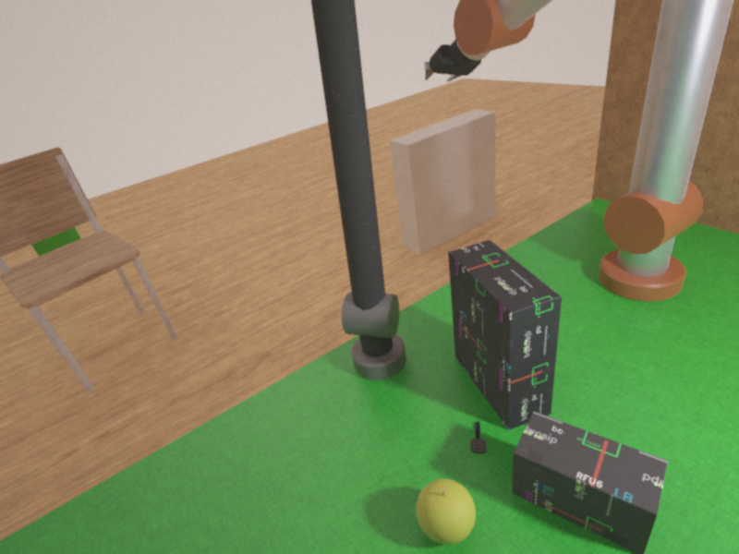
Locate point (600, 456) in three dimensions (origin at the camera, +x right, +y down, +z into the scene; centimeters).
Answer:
(23.9, 18.6, 46.7)

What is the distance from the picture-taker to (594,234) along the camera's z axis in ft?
3.203

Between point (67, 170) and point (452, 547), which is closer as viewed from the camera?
point (452, 547)

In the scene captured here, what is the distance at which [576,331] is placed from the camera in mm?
736

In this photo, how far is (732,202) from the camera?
0.882 meters

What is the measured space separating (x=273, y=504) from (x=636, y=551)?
0.402 meters

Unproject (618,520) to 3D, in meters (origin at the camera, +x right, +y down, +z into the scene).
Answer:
(0.245, 0.240, 0.445)

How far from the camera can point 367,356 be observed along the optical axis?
2.327 ft

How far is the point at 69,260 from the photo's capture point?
6.064 feet

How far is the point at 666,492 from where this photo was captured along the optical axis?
0.501 m

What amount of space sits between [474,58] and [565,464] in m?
0.758

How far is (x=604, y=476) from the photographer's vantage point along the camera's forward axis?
1.471 feet

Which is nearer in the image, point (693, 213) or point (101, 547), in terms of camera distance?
point (101, 547)

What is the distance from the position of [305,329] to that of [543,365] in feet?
4.970

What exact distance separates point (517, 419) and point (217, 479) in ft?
1.334

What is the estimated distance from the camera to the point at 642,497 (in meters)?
0.427

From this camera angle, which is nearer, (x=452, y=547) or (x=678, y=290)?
(x=452, y=547)
